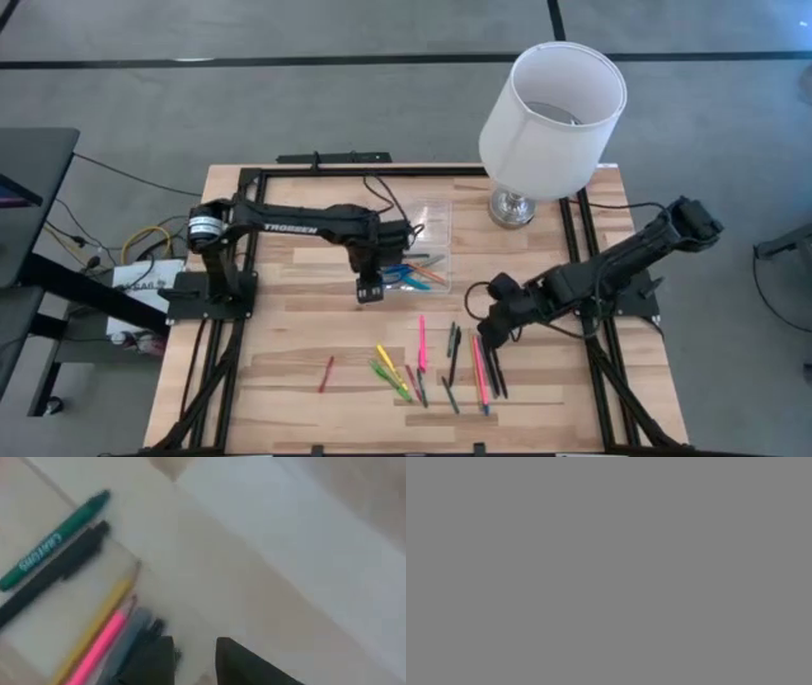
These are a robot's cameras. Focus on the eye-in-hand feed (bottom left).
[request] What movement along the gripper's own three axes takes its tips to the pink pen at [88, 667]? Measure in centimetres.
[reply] Left 5.3 cm / down 5.4 cm / forward 7.4 cm
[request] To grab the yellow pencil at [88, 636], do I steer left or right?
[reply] Left
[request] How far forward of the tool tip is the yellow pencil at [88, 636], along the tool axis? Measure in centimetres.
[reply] 8.1 cm
